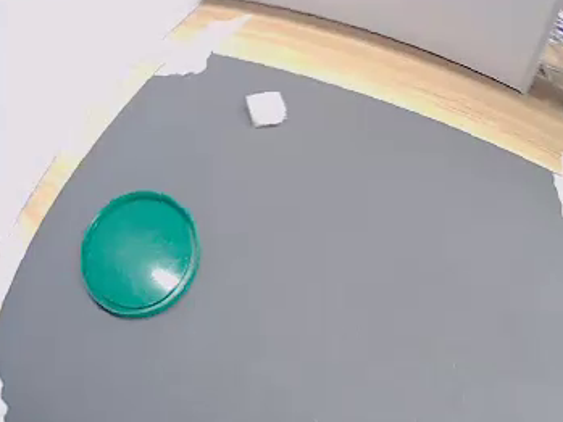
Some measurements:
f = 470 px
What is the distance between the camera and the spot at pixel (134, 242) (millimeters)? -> 275mm
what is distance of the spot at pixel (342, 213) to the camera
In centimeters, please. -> 29.3cm
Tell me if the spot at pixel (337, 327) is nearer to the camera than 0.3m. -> yes
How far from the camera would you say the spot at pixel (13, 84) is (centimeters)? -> 22.5cm
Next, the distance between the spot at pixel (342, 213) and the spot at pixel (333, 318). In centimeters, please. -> 7.2cm
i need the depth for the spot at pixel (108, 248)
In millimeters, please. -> 272mm
